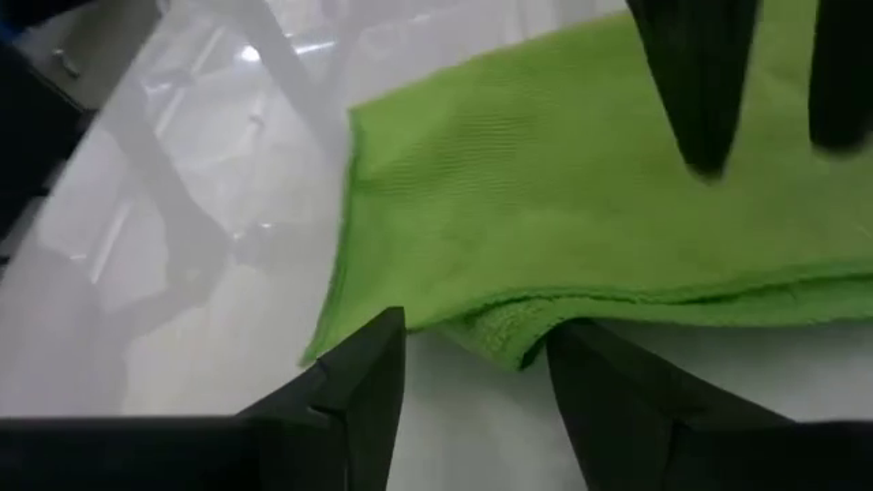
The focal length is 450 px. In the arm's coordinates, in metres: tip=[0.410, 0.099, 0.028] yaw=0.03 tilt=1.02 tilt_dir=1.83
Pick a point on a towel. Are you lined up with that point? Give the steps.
Towel: pixel (535, 218)
Where the gripper would land if lowered straight down: (498, 347)
Gap right in the picture ≈ 0.014 m
Gap up in the picture ≈ 0.050 m
Picture right, in the arm's axes = (cos(yaw), sin(yaw)) = (cos(0.03), sin(0.03)) = (1.000, 0.030)
Picture up, in the arm's axes = (-sin(yaw), cos(yaw)) = (-0.030, 1.000)
Move = gap right × picture right + gap up × picture up = 0.014 × (1.000, 0.030) + 0.050 × (-0.030, 1.000) = (0.013, 0.050) m
New position = tip + move = (0.410, 0.099) + (0.013, 0.050) = (0.423, 0.149) m
Length of the move = √(0.013² + 0.050²) = 0.052 m
Lined up (within 0.02 m)? 0.052 ≥ 0.02, so no
